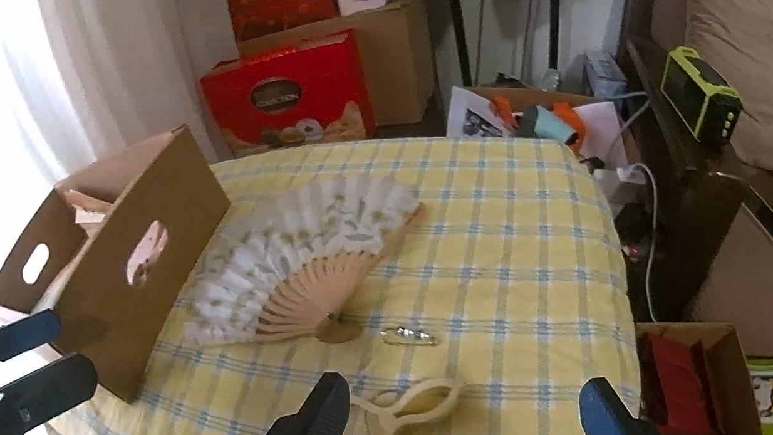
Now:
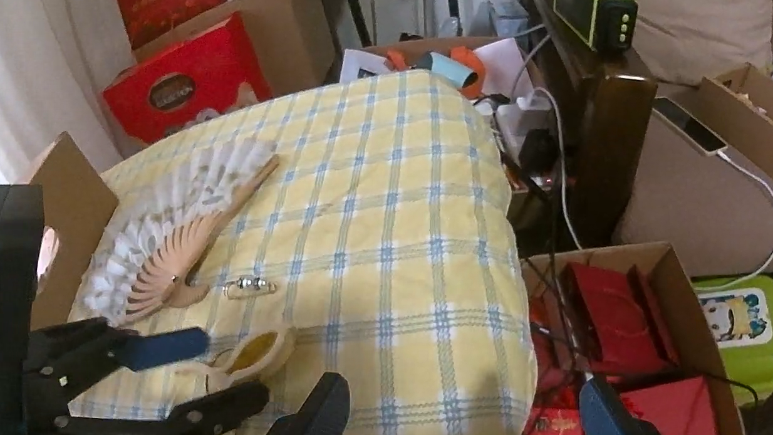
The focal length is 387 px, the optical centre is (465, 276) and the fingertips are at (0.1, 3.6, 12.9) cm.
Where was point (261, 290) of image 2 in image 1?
[421, 341]
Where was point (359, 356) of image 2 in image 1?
[520, 415]
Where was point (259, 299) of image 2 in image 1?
[418, 348]
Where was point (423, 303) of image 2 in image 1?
[575, 376]
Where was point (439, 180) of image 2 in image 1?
[584, 264]
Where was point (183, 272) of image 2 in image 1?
[335, 308]
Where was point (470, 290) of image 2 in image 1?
[611, 369]
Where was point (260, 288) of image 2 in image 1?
[422, 339]
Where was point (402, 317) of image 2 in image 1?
[557, 386]
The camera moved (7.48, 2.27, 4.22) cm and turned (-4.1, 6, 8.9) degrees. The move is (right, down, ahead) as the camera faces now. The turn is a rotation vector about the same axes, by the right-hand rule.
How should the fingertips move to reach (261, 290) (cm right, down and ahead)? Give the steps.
In image 1: (421, 341)
Lens distortion: too large to triangulate
Depth ≈ 21.2 cm
Right of the camera ≈ -12.5 cm
Down from the camera ≈ 0.9 cm
Offset = (right, down, depth) − fingertips = (-12.5, 0.9, 21.2) − (0.1, 3.6, 12.9) = (-12.6, -2.7, 8.3) cm
If I closed now, would that point be between the fingertips? no
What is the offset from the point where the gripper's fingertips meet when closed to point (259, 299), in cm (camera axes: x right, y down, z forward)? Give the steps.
In image 1: (418, 348)
Lens distortion: too large to triangulate
Depth ≈ 20.9 cm
Right of the camera ≈ -12.5 cm
Down from the camera ≈ 1.4 cm
Offset = (right, down, depth) − fingertips = (-12.5, 1.4, 20.9) − (0.1, 3.6, 12.9) = (-12.6, -2.2, 8.0) cm
If I closed now, would that point be between the fingertips? no
